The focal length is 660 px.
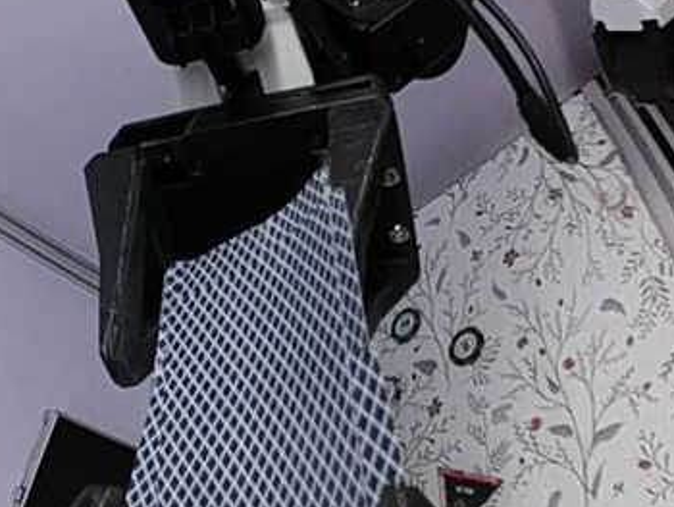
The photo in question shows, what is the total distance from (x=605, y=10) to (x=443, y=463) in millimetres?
398

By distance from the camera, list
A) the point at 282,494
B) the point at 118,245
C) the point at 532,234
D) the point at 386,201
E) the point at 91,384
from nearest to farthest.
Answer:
the point at 282,494 → the point at 118,245 → the point at 386,201 → the point at 532,234 → the point at 91,384

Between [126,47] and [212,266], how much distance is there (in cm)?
58.1

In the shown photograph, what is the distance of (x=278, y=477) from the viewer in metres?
0.14

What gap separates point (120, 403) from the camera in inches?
34.44

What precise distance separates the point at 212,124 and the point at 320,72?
10.2 cm

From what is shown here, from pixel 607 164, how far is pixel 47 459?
638 millimetres

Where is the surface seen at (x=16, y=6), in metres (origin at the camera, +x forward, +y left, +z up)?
(0.632, 0.354, 0.272)

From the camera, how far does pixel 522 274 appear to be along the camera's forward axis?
61.7cm

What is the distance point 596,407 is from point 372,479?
0.43 m

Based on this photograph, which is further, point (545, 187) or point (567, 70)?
point (567, 70)

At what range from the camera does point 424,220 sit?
76.7cm

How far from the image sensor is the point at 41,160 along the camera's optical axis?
31.20 inches

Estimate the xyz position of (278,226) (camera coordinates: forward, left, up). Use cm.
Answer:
(18.3, 1.6, 0.8)

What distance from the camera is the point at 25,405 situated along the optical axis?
0.76 m

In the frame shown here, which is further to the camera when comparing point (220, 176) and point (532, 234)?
point (532, 234)

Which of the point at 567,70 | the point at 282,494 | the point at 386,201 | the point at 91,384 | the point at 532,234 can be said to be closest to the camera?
the point at 282,494

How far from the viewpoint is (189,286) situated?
18.8 cm

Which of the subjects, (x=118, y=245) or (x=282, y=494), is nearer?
(x=282, y=494)

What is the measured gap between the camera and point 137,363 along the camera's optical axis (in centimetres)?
16.9

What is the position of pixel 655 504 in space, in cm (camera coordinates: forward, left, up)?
(41.1, -22.8, -17.9)

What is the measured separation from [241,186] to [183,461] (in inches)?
3.88

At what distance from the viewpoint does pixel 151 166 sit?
0.22 meters
